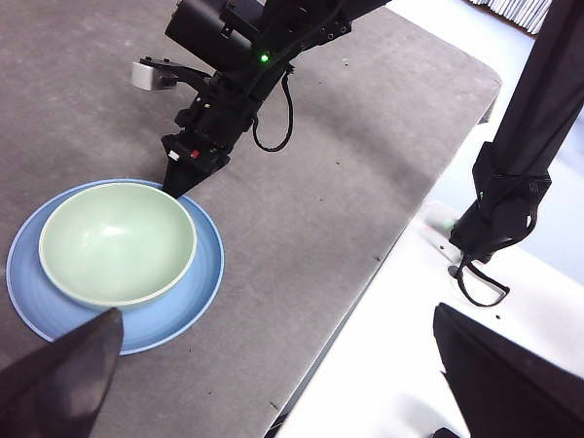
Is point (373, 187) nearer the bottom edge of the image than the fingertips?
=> No.
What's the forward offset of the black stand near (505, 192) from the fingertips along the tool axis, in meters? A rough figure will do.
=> Around 0.36 meters to go.
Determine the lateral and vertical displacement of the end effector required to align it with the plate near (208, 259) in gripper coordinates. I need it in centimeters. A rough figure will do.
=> It's 8 centimeters left and 14 centimeters down in the gripper's frame.
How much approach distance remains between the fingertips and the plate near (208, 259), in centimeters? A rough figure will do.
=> The plate near (208, 259) is 32 centimeters ahead.
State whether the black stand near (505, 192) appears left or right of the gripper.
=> Hmm, right.
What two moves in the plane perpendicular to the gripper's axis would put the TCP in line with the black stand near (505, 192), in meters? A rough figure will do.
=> You'd move 0.24 meters right and 0.08 meters down.
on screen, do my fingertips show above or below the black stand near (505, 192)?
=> The fingertips appear below the black stand near (505, 192) in the photo.
